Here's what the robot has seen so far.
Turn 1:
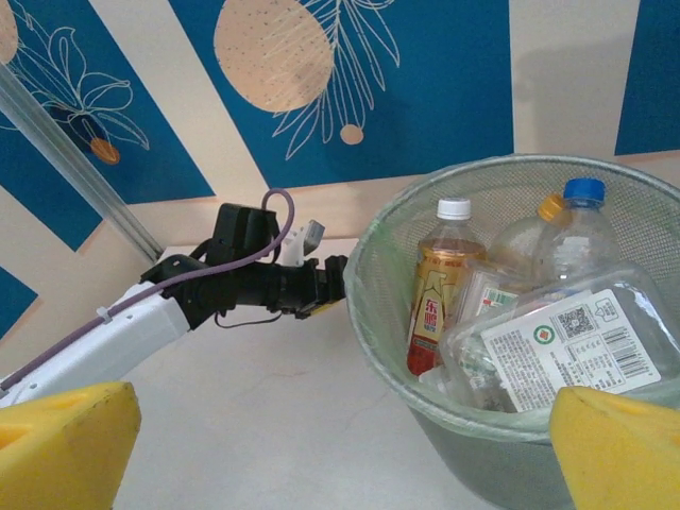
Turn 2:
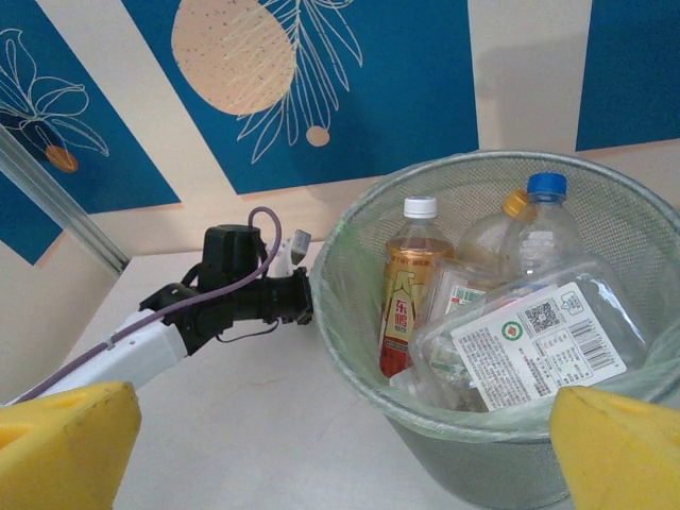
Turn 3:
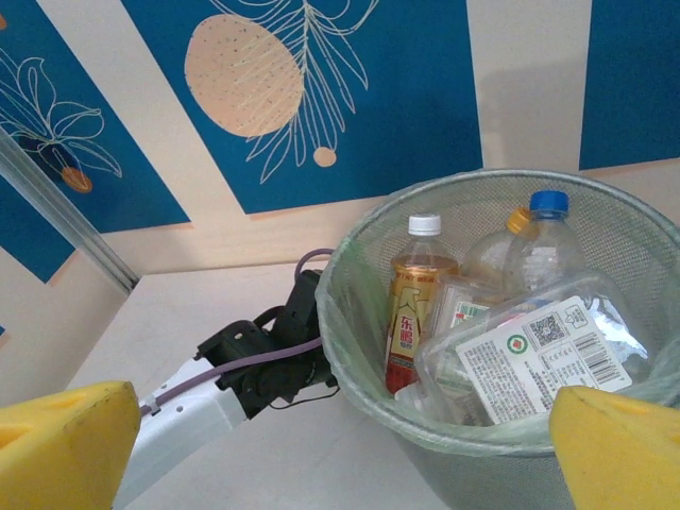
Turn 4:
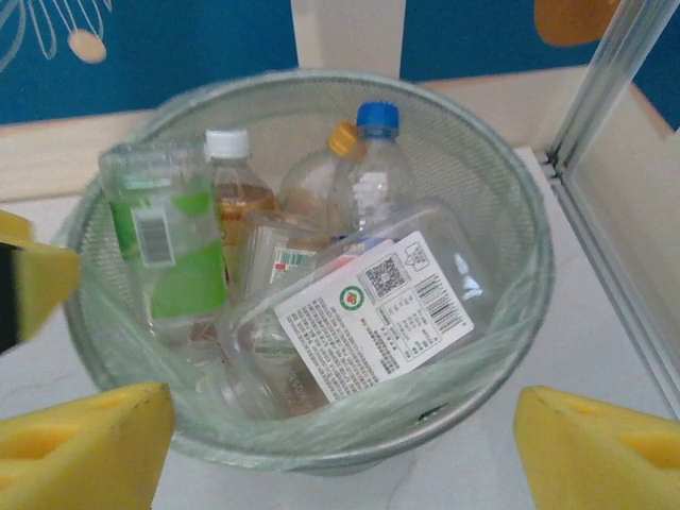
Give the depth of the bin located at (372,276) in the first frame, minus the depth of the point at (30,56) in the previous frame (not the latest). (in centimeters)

-24.4 centimeters

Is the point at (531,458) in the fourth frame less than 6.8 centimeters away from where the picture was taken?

nope

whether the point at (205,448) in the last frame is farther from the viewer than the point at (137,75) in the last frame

nope

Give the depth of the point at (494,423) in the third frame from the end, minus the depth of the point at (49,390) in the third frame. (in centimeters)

-57.8 centimeters

